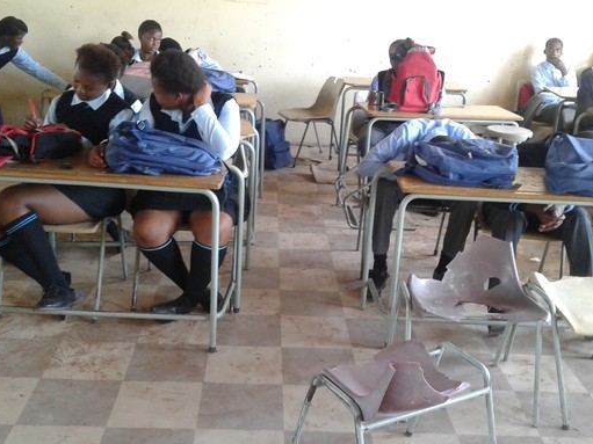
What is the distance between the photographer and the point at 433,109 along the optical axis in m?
4.28

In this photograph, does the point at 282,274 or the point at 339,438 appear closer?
the point at 339,438

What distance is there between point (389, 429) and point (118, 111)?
5.63ft

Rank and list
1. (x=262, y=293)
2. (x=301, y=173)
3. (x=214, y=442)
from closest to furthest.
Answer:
1. (x=214, y=442)
2. (x=262, y=293)
3. (x=301, y=173)

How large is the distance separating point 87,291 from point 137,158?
38.1 inches

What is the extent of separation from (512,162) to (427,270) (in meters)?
1.19

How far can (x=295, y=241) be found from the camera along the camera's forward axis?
391 centimetres

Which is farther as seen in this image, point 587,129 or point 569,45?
point 569,45

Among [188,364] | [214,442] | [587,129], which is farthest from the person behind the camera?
[587,129]

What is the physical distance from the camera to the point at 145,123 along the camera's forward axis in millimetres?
2597

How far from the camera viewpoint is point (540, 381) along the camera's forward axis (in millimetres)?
2521

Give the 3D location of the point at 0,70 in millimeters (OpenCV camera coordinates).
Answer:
(-2652, -1363, 6111)

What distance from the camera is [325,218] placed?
437cm

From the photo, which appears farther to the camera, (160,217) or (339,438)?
(160,217)

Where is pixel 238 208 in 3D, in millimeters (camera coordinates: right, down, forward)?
(-243, -58, 2843)

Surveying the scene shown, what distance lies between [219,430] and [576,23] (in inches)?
224

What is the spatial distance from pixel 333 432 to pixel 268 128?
147 inches

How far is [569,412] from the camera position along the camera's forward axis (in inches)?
93.1

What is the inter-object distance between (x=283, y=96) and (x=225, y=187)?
373cm

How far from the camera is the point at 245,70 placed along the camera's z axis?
6.33 meters

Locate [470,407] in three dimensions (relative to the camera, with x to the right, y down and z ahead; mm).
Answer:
(609, 650, 2357)

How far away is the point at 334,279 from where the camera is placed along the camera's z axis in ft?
11.2

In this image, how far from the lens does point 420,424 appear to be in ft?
7.37
